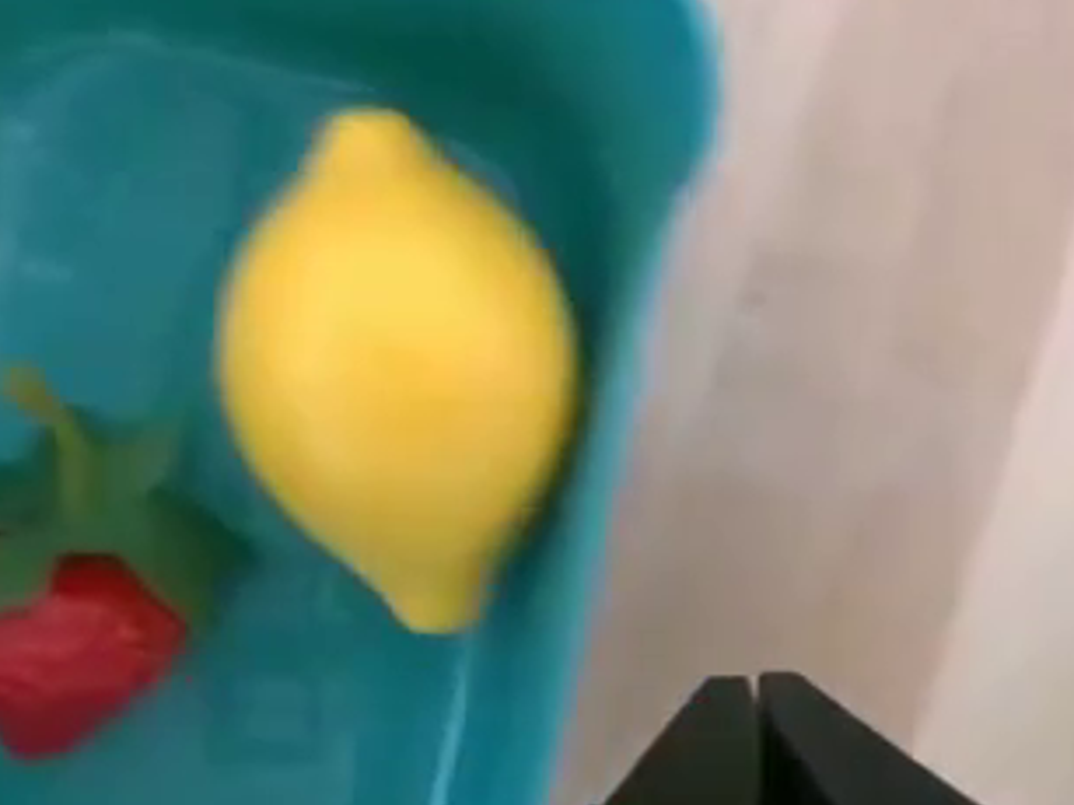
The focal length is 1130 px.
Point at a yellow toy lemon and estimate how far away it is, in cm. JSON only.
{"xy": [397, 365], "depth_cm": 12.3}
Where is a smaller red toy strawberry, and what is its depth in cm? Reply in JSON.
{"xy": [68, 579], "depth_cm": 14.0}
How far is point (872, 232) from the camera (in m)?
0.170
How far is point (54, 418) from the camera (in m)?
0.150
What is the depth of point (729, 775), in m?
0.080
